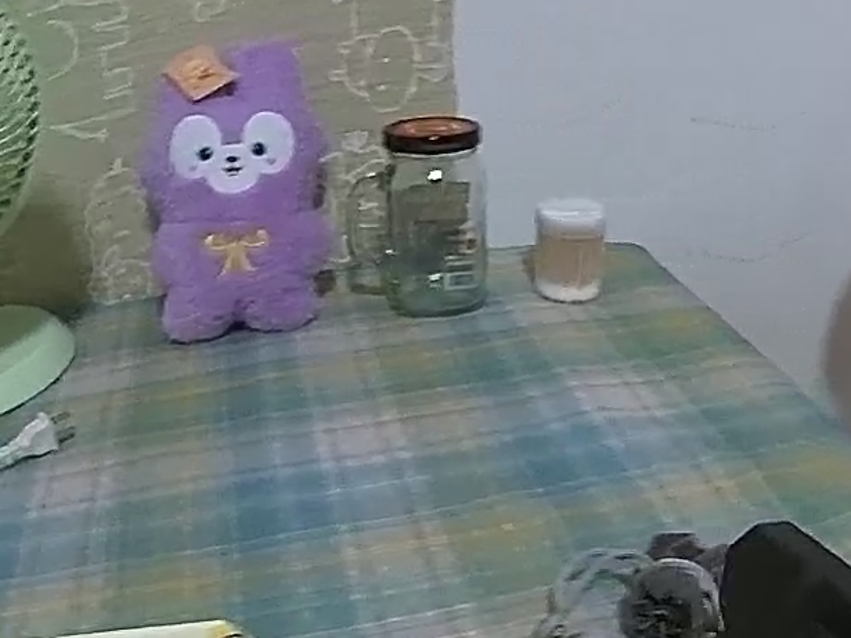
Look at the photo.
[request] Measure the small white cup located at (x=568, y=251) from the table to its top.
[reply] 7.1 cm.
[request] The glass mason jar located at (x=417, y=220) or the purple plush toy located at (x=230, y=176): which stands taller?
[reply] The purple plush toy.
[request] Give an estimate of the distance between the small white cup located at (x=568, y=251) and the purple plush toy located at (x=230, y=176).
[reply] 26.0 cm.
